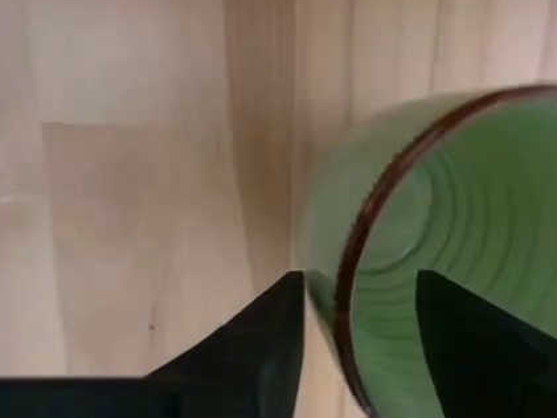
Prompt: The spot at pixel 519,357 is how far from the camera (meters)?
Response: About 0.06 m

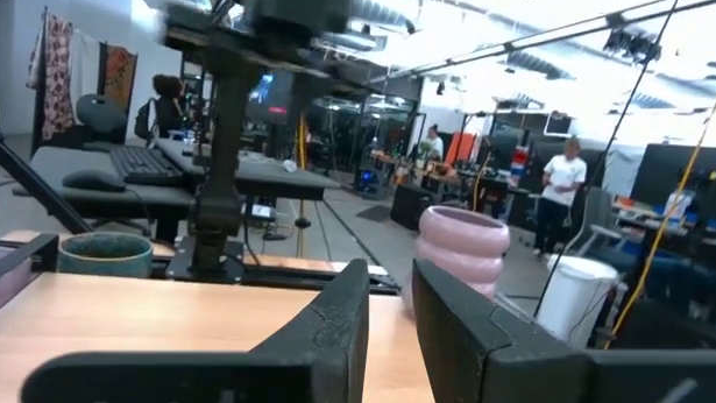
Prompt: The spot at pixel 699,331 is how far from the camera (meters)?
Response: About 1.62 m

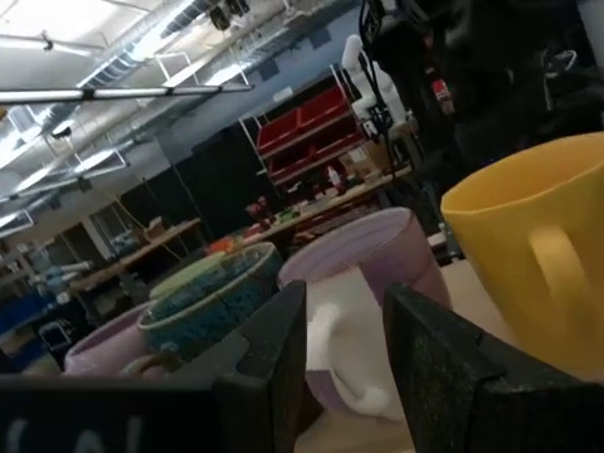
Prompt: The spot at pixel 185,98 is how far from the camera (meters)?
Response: About 5.17 m

